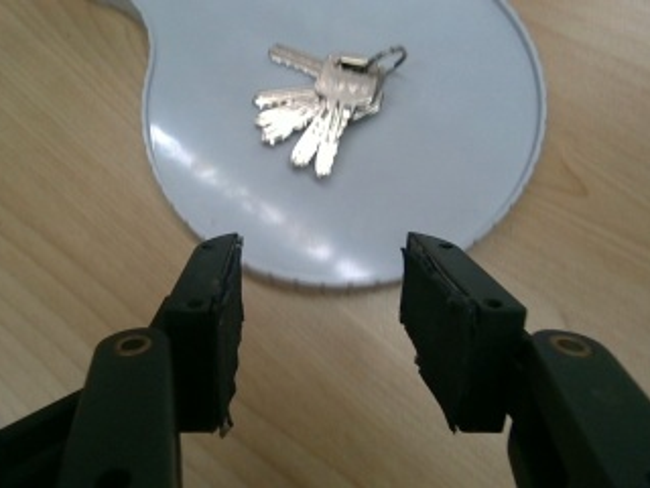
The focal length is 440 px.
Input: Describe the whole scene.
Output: A bunch of silver keys on a ring lies on a smooth, pale grey, rounded flat object. This sits on a light wood-grain surface. Two dark gripper fingers reach in from the bottom of the view, spread apart with nothing between them.
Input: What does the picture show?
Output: It shows an open dark gripper in front of a bunch of silver keys resting on a pale grey rounded surface on a wooden tabletop.
Input: Please identify which of the spot at (258,417) and the spot at (608,151) is nearest the camera.
Output: That's the spot at (258,417).
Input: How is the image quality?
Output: The image is slightly soft and low in resolution, with a bright streak of glare on the grey surface.
Input: Less than 7 inches between the lens and the spot at (496,303)? (Y/N)
Output: Y.
Input: I'd like the distance from the camera to the pale grey tray at (191,123). (in inches)
Output: 7.2 inches or so.
Input: i need the depth for the spot at (525,208)
(in inches)
Output: It's roughly 7.4 inches from the lens.
